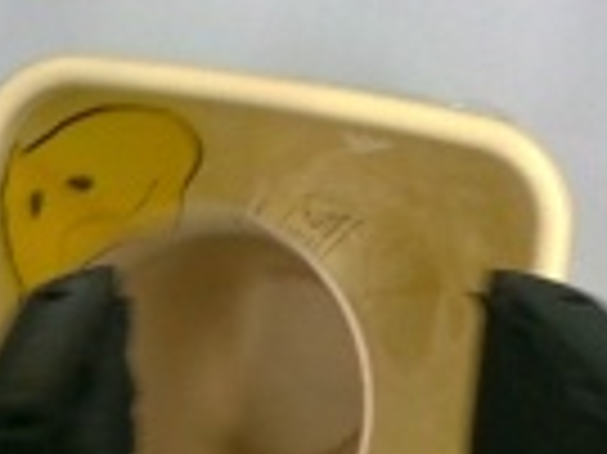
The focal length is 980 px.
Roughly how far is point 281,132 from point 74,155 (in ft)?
0.201

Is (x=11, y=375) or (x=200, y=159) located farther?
(x=200, y=159)

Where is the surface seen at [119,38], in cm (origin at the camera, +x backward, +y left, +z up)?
(-42.0, 7.9, 8.0)

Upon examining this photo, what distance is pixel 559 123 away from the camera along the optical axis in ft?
1.307

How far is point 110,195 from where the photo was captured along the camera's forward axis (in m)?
0.301

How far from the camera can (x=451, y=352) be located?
0.328 m

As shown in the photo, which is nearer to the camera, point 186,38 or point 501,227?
point 501,227

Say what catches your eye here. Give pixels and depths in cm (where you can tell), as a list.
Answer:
- cup [249, 388]
- bin [514, 195]: 25.7 cm

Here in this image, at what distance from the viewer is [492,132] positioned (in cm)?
24.9

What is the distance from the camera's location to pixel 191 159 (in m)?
0.303

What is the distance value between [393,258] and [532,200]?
97 millimetres

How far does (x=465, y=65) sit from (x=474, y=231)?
0.127 m

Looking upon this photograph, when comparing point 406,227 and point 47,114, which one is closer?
point 47,114

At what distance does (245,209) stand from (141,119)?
6.3 cm

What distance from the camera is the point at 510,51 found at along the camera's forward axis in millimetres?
405

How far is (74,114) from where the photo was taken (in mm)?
276

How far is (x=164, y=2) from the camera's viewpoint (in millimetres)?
421

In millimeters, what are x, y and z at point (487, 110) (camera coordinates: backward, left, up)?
(-402, -72, 45)
